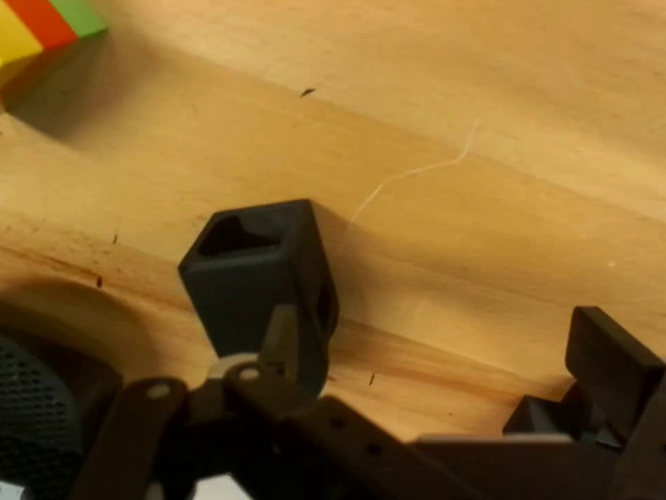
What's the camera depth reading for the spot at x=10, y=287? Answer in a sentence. The depth is 267 mm.
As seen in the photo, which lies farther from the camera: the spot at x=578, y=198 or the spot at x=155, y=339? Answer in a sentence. The spot at x=155, y=339, it's more distant.
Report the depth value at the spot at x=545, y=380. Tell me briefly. Close to 247 mm.
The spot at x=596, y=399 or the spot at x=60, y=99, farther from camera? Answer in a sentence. I'd go with the spot at x=60, y=99.
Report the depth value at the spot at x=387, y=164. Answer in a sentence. It's 199 mm away.
